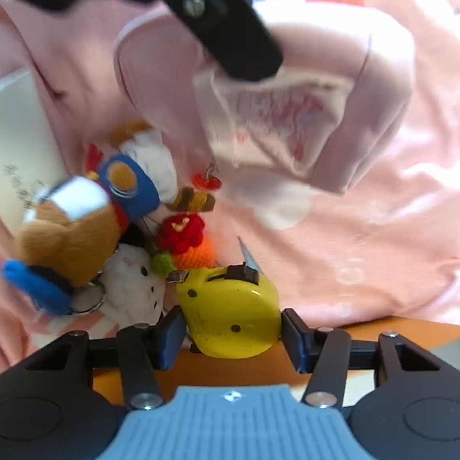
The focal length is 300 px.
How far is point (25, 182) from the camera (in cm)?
13.9
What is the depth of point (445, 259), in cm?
27.2
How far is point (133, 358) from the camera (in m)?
0.077
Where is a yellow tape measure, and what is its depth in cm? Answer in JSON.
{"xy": [230, 310], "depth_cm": 13.2}
